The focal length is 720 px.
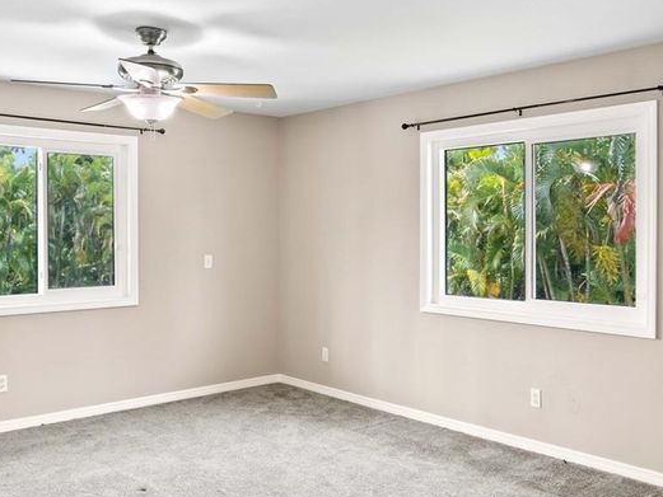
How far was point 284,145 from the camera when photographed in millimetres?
6427

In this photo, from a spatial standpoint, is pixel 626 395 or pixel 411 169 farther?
pixel 411 169

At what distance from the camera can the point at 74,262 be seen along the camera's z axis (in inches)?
213

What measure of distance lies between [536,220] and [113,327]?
3.19m

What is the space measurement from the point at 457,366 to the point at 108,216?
2863 mm

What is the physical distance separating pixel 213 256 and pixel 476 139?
2.43 meters

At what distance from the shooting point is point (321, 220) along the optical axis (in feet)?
19.9

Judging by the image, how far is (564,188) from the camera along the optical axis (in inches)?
176

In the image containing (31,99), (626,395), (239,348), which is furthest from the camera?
(239,348)

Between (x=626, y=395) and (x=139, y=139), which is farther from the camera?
(x=139, y=139)

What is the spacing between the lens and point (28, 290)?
5180mm

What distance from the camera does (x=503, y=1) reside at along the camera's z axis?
322cm

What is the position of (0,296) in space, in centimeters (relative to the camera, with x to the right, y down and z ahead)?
(-230, 34, 504)

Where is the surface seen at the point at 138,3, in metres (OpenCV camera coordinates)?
(-0.87, -1.10, 3.24)

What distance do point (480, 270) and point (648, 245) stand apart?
4.21 feet

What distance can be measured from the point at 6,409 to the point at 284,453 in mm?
2012

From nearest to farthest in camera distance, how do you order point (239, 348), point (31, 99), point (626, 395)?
point (626, 395) < point (31, 99) < point (239, 348)

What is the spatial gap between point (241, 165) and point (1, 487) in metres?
3.21

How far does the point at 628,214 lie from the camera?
13.6ft

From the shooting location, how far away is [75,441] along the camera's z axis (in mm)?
4725

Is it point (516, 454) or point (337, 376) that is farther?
point (337, 376)

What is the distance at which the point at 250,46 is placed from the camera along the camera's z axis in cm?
397

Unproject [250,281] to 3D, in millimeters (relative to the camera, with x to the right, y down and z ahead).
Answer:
(-711, 289, 6310)
